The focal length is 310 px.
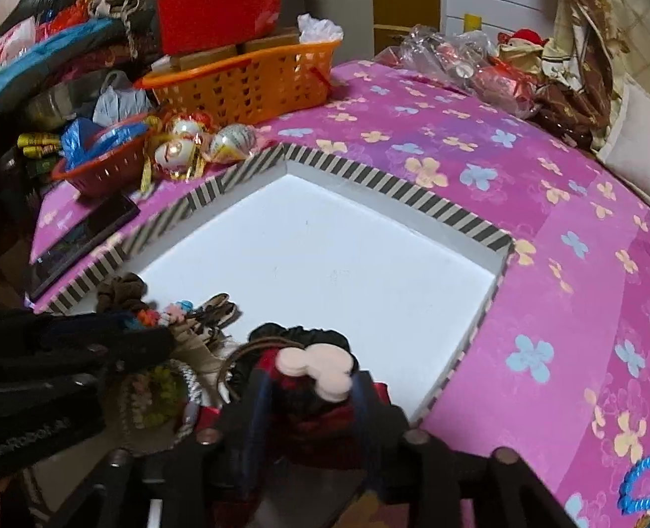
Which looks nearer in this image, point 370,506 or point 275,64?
point 370,506

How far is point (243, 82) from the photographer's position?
14.55 inches

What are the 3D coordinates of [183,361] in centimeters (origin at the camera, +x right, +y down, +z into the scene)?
(-7.8, 5.3, 14.9)

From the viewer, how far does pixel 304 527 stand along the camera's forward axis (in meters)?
0.101

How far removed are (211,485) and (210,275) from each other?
0.562 feet

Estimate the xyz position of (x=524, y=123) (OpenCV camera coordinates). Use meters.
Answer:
(0.417, -0.307, 0.489)

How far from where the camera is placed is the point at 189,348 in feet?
0.501

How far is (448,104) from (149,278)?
0.590 metres

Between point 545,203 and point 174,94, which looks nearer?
point 545,203

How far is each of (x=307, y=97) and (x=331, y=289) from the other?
0.397 metres

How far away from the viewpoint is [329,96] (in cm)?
50.7

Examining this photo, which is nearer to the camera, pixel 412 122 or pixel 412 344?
pixel 412 344

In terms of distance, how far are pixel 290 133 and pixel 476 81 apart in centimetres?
61.2

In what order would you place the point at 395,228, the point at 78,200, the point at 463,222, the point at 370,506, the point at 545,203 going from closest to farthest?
the point at 370,506 < the point at 463,222 < the point at 395,228 < the point at 545,203 < the point at 78,200

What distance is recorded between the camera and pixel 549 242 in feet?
0.765

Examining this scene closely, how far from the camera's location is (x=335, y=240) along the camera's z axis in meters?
0.231

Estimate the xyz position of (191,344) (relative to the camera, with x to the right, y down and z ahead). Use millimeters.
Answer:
(-75, 44, 154)

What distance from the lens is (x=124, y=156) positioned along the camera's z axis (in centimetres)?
28.6

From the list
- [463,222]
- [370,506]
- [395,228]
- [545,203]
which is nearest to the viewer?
[370,506]

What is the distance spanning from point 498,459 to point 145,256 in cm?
25.5

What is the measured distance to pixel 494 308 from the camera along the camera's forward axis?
0.611 ft

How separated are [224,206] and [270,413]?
0.205 m

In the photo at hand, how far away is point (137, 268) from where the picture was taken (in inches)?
8.41
